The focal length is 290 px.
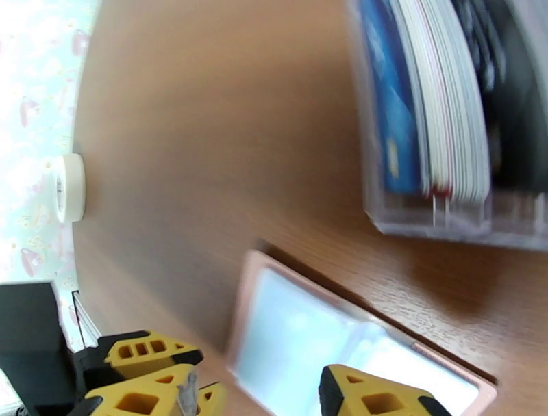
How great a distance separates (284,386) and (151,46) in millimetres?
317

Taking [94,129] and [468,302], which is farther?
[94,129]

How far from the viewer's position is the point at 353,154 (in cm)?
12.8

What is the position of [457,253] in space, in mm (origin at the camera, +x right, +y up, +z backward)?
(81, -12, -103)

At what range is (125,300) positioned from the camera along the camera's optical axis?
1.058ft

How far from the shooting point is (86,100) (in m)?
0.362

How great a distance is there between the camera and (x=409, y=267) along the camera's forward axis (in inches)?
4.66

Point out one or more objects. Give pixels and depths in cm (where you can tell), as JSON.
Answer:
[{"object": "clear plastic upright rack", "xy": [438, 212]}, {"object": "credit cards", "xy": [428, 95], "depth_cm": 5.6}]

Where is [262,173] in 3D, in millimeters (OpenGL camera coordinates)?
(-4, 30, -163)

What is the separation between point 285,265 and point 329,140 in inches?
2.84

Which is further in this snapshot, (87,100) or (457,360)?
(87,100)

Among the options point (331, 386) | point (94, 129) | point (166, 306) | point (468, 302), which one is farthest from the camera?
point (94, 129)

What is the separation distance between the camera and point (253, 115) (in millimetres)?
161

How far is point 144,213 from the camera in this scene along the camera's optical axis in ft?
0.837

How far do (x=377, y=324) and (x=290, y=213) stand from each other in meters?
0.073

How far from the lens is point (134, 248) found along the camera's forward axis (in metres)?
0.279

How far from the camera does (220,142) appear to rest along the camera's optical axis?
0.180 metres

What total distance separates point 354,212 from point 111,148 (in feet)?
0.956
